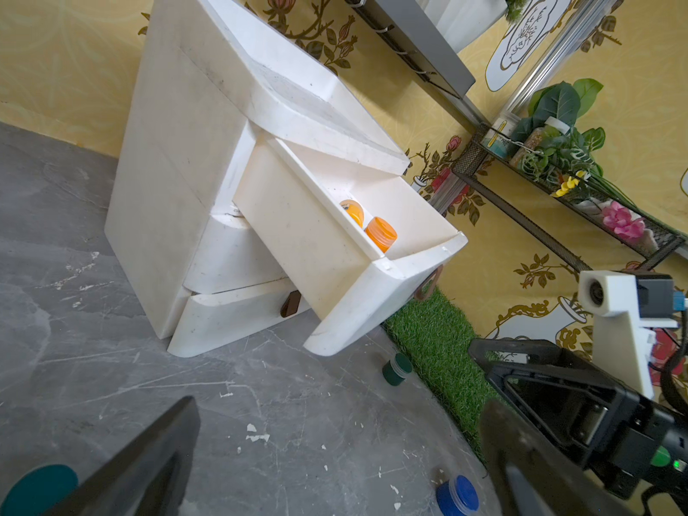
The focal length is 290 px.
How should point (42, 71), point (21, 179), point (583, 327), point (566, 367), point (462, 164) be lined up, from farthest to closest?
1. point (462, 164)
2. point (583, 327)
3. point (42, 71)
4. point (21, 179)
5. point (566, 367)

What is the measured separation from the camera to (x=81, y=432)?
21.0 cm

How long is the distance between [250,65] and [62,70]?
0.406 metres

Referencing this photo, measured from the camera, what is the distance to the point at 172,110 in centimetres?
23.6

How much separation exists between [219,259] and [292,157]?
11.3cm

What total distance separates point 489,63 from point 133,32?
73.4 centimetres

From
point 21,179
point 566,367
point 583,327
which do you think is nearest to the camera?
point 566,367

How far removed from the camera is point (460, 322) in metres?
0.724

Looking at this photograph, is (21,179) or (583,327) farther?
(583,327)

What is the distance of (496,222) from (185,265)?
2.589 ft

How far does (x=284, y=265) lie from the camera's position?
210mm

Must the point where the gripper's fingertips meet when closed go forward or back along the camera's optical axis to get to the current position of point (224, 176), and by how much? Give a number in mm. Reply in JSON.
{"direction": "forward", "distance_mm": 117}

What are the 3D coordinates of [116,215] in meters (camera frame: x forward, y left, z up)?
(0.318, 0.259, 0.045)

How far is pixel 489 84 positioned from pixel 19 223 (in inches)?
36.31

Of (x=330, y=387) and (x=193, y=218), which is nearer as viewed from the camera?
(x=193, y=218)

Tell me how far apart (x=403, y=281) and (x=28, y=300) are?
326 mm

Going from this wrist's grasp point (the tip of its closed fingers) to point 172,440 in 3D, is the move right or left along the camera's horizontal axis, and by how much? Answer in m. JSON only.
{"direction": "left", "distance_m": 0.047}

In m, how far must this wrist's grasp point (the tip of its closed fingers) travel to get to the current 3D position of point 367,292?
0.076

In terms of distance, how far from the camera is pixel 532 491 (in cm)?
7.6

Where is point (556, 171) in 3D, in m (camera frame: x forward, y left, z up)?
(0.607, -0.440, 0.169)

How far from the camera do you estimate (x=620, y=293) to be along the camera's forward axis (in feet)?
0.773

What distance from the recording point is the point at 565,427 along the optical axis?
22.8 cm

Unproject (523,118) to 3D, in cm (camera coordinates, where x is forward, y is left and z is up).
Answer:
(66.8, -41.2, 30.1)

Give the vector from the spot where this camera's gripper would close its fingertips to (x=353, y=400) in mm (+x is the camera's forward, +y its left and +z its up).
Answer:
(283, -15, -125)

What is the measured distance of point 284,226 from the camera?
0.676 feet

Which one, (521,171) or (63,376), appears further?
(521,171)

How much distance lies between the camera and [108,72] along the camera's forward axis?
16.05 inches
